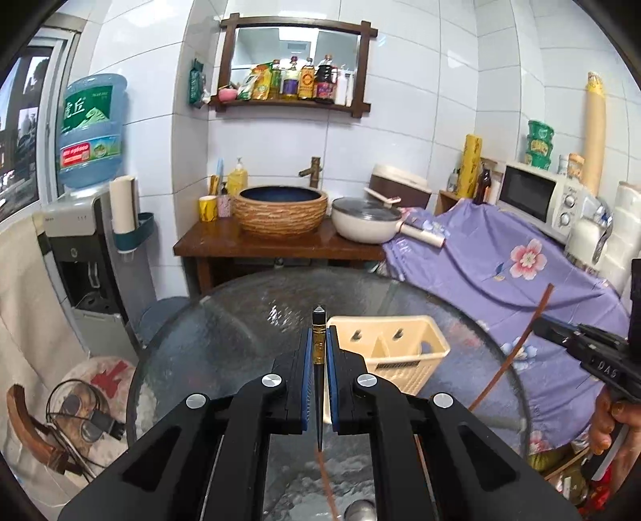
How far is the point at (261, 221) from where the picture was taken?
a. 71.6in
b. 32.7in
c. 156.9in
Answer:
b
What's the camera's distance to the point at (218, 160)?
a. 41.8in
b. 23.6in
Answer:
a
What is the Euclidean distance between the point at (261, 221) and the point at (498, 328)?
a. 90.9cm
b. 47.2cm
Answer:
a
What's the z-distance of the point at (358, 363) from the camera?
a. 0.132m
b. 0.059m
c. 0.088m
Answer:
c
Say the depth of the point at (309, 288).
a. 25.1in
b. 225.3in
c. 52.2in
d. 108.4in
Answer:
a
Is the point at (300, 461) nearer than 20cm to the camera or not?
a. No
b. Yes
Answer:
a
